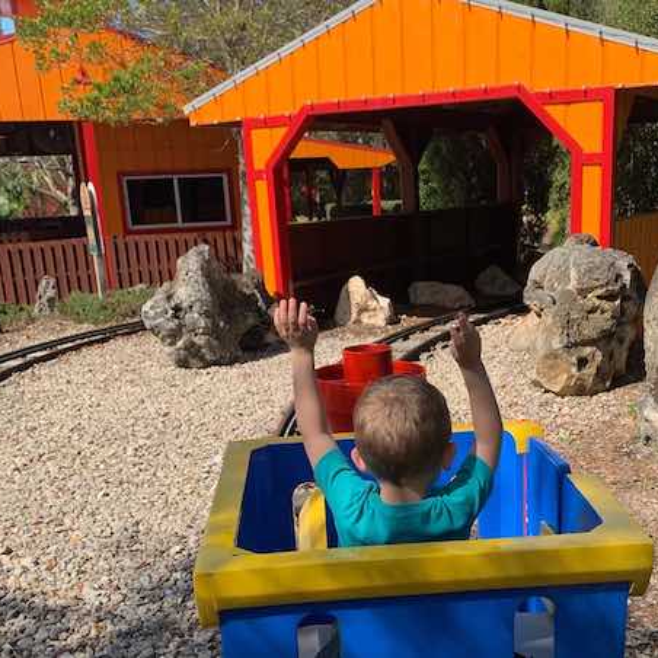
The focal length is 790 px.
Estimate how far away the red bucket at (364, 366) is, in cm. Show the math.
Endpoints: (342, 364), (392, 364)
Physical span: about 29.7 cm
Span in pixels = 392 - 342 = 50 px
Distance from the camera = focal length * physical span / span in pixels = 790 * 29.7 / 50 = 469.3 cm
